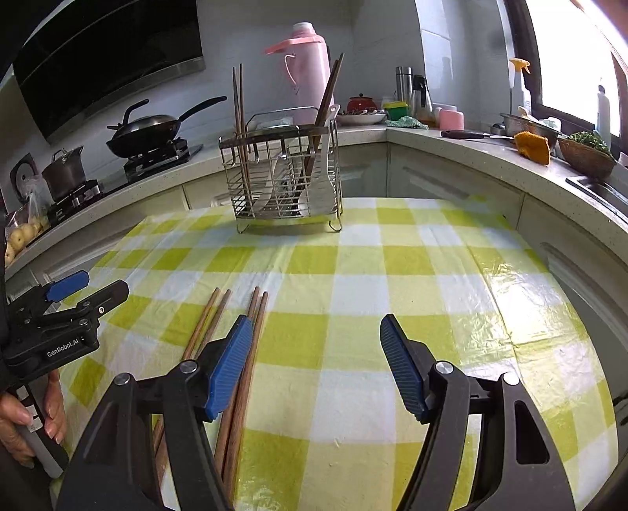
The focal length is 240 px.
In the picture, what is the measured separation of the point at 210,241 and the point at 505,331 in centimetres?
40.6

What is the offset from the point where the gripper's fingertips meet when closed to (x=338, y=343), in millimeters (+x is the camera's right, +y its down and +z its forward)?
(17, 33, 63)

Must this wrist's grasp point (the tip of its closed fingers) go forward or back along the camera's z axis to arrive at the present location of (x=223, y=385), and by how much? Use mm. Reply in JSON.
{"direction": "back", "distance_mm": 53}

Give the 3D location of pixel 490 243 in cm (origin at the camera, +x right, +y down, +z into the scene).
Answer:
(24.7, -2.2, 27.9)

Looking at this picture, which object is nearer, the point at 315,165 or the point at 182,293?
the point at 182,293

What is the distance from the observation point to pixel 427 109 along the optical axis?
24.08 inches

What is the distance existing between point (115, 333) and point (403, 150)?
732mm

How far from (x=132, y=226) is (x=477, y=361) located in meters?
0.76

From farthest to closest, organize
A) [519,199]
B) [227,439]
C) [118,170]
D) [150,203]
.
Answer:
[118,170], [150,203], [519,199], [227,439]

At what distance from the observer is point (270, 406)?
0.495ft

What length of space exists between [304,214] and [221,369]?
0.27 m

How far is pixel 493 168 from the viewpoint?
1.078 feet

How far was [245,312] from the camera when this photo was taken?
0.23 meters

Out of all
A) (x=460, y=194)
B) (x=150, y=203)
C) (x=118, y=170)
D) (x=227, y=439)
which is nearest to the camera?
(x=227, y=439)

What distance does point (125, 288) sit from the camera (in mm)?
156

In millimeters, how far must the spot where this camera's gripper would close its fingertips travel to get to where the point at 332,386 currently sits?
66

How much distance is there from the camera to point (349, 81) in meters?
0.99

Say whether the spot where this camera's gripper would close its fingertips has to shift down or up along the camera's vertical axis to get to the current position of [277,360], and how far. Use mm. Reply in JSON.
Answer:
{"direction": "down", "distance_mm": 46}

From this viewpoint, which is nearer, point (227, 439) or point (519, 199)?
point (227, 439)

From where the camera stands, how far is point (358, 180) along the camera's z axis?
695 mm

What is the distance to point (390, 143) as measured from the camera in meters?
0.63

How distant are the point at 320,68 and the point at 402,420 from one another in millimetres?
765

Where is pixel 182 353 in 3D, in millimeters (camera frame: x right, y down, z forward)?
(-126, 88, 192)

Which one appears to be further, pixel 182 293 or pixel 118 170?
pixel 118 170

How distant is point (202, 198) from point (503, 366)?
2.200ft

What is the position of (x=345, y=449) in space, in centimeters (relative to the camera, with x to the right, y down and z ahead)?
(1.9, 12.3, 12.0)

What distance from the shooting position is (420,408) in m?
0.06
